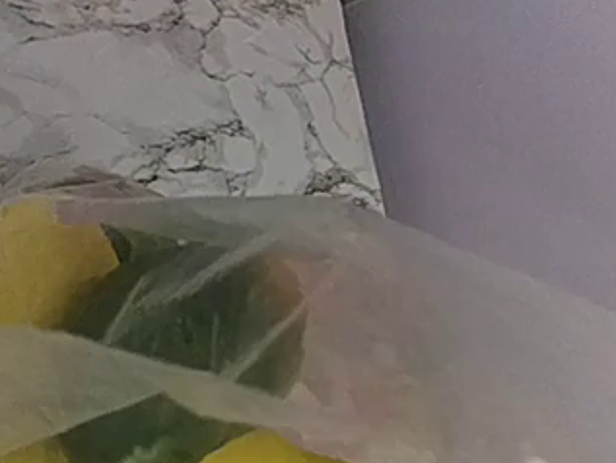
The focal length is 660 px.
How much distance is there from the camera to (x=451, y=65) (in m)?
0.60

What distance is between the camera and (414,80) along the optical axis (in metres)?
0.62

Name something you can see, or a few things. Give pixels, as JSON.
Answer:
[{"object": "melon", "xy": [171, 333]}]

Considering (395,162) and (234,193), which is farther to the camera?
(395,162)

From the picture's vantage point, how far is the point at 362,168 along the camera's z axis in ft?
1.87

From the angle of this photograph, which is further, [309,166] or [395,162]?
[395,162]

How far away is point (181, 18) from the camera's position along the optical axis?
16.86 inches

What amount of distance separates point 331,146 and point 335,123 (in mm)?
26

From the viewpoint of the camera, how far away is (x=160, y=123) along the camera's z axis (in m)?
0.39

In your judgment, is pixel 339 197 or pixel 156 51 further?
pixel 339 197

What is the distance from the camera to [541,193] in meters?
0.55

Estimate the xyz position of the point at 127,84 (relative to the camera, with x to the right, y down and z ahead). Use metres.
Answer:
(-0.107, -0.088, 0.374)

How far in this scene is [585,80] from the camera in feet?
1.72

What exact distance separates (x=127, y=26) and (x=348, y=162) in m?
0.23

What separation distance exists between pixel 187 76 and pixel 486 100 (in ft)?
0.94

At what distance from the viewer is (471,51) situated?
58.6 cm

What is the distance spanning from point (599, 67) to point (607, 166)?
0.288 feet

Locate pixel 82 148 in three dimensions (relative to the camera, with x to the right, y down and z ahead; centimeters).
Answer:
(-12.1, -4.6, 33.8)
